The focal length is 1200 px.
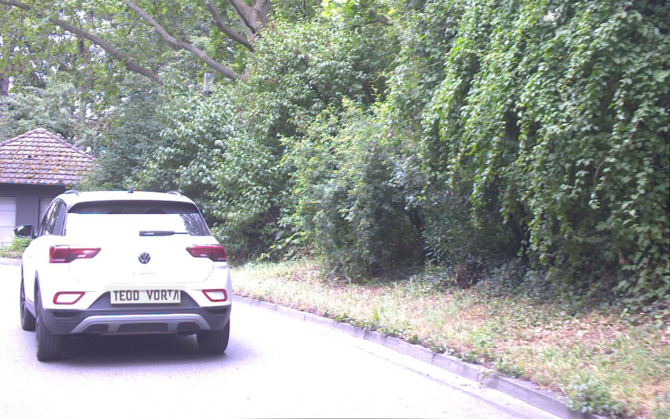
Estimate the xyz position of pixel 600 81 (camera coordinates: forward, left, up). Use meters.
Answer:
(10.61, -2.38, 1.10)

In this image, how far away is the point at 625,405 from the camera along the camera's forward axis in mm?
7526

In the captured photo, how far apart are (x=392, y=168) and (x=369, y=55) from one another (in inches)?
164

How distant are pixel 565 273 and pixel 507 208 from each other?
97 cm

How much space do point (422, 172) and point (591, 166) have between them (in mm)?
4372

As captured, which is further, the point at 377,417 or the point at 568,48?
the point at 568,48

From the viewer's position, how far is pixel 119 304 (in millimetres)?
9984

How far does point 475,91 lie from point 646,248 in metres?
3.02

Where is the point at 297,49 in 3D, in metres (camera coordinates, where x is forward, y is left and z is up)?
(19.75, 0.58, 2.56)

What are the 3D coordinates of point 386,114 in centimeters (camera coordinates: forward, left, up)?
(1661, -75, 126)

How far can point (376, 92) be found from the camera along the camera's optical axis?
64.8ft

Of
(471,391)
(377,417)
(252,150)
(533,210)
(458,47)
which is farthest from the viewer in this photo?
(252,150)

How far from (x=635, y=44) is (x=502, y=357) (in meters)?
2.88

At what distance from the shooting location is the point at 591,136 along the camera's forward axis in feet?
33.9

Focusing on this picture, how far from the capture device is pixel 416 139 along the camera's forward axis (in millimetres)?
13924

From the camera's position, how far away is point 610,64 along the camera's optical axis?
35.7 ft

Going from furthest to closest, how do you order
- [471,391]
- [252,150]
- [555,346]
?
[252,150] → [555,346] → [471,391]

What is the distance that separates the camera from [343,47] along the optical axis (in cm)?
1909

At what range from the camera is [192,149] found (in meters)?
22.3

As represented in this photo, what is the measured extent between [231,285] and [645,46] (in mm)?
4311

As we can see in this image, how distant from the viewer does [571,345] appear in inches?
391

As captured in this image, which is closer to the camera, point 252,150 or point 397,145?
point 397,145

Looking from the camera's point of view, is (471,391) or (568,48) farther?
(568,48)
